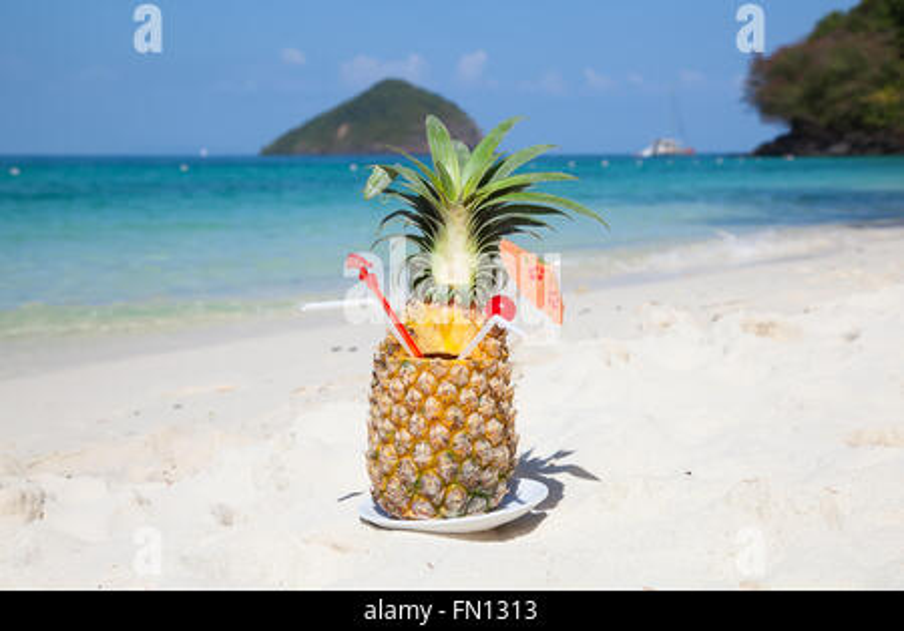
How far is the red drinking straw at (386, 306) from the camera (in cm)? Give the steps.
Opposite edges: (348, 254), (422, 354)
Real span ~ 39.1 cm
Apparent span = sqrt((422 - 348)**2 + (354 - 254)**2) = 124 px
Focal length ~ 820 px
Depth = focal length * real span / apparent span = 820 * 39.1 / 124 = 258.6 cm
